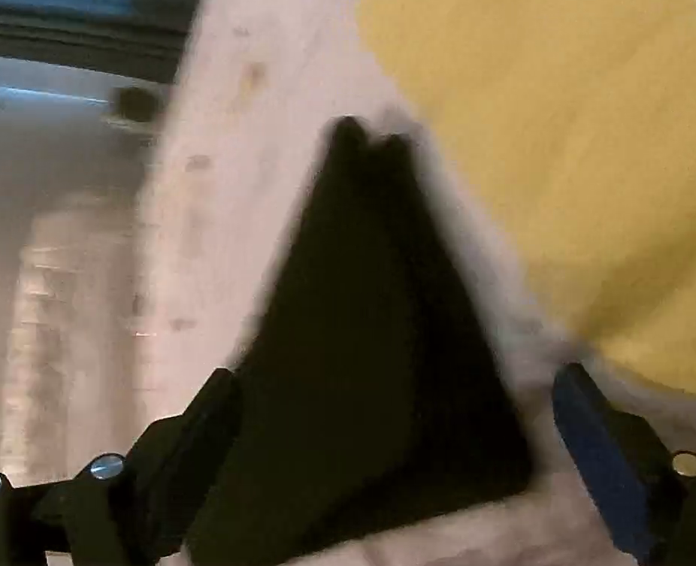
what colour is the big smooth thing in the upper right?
yellow

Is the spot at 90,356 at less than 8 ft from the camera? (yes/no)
yes

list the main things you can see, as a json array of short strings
["dark triangular object", "yellow item", "pale patterned surface", "two gripper fingers"]

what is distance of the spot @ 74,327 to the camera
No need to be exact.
about 5 ft

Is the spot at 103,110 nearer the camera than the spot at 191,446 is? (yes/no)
no

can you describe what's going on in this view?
a gripper's two dark fingers poke in from the bottom corners, with a dark, roughly triangular object between them. it's on a pale, patterned surface that looks like fabric, and there's something yellow off to the right. the picture is pretty blurry.

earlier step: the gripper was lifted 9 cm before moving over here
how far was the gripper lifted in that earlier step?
it was lifted 9 cm.

